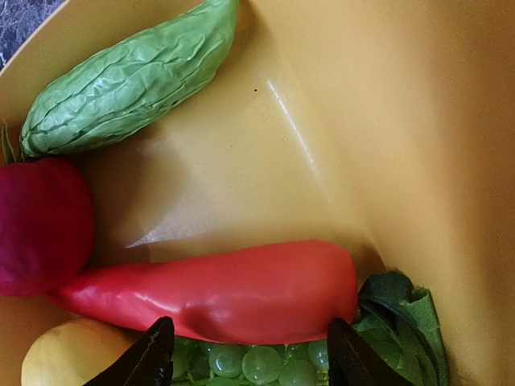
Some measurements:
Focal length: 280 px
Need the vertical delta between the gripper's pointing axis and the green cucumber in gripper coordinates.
From the hand camera's perspective, the green cucumber is offset from the gripper centerline by 8.3 cm up.
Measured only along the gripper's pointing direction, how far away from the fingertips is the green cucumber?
Looking down the gripper's axis, the fingertips are behind the green cucumber by 3.7 cm.
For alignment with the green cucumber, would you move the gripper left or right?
The lateral correction needed for the green cucumber is to the left.
